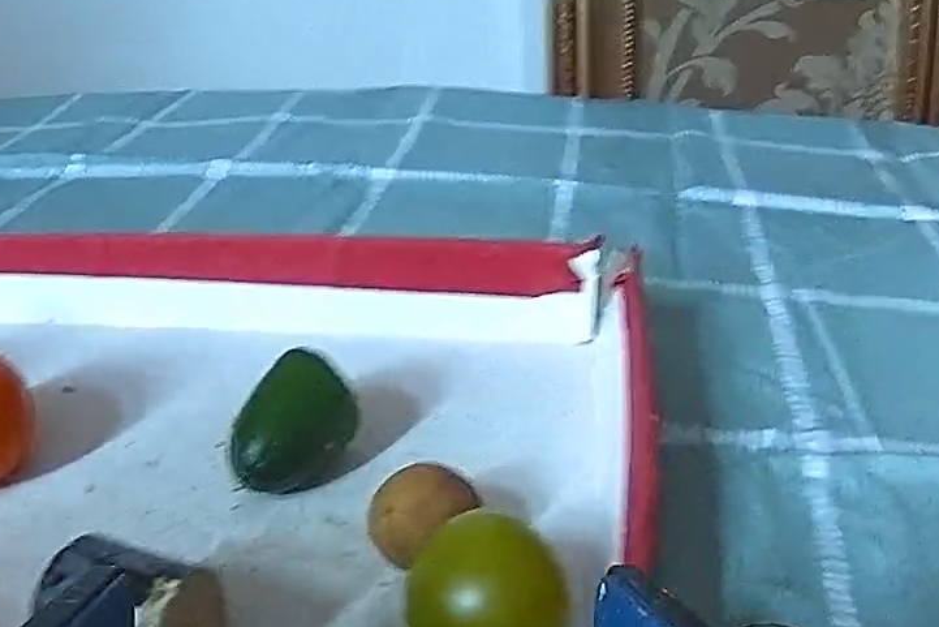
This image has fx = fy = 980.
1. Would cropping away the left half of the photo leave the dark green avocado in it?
no
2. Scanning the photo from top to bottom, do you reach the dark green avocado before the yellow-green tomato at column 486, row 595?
yes
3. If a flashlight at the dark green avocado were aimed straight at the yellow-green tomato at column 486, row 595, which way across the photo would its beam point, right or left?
right
